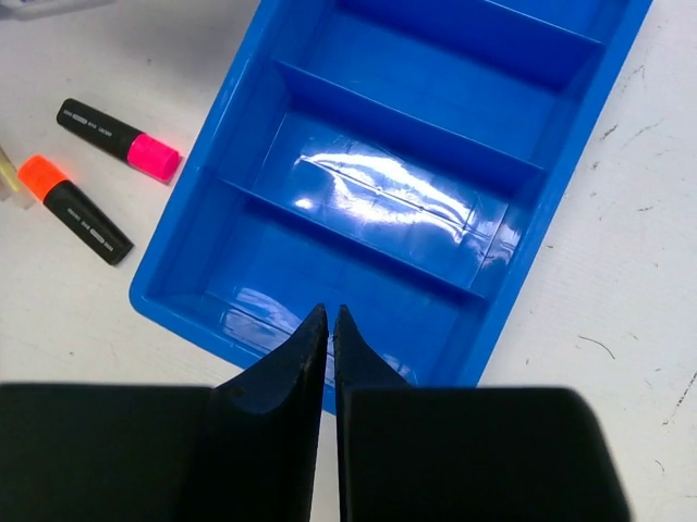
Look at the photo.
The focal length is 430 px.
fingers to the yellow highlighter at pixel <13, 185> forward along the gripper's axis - 18.2 cm
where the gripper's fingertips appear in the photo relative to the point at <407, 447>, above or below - above
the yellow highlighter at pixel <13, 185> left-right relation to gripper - left
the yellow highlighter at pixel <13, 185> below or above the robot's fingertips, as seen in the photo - above
